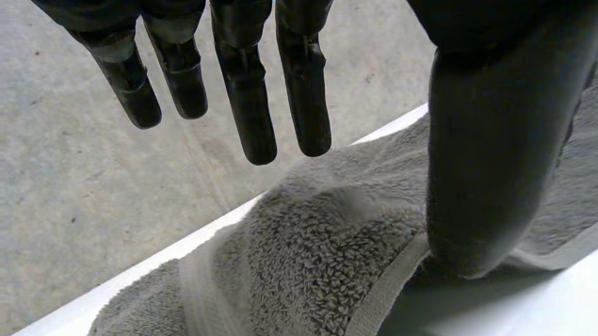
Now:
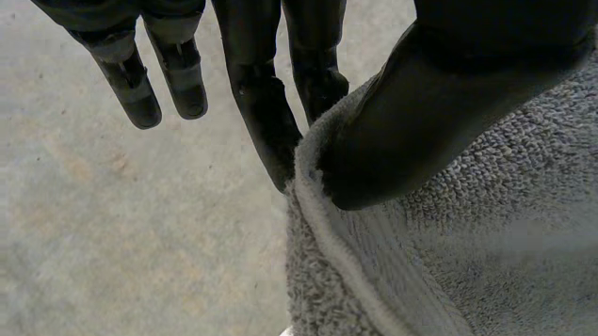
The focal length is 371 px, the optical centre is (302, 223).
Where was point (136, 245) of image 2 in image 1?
out of view
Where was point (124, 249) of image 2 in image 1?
out of view
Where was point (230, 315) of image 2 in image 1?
[25, 249]
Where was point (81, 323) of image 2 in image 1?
out of view
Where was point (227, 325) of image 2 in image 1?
[18, 261]
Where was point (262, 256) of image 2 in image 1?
[91, 184]
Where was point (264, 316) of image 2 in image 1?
[77, 261]
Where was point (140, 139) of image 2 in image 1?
out of view
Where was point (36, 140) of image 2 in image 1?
out of view
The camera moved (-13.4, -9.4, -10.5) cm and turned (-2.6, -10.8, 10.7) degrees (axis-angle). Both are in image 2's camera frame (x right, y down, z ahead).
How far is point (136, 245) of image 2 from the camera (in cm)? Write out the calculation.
In image 1: out of view, so can't triangulate
Estimated depth ~ 61.1 cm
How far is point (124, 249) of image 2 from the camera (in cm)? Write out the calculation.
In image 1: out of view, so can't triangulate
Estimated depth ~ 60.5 cm
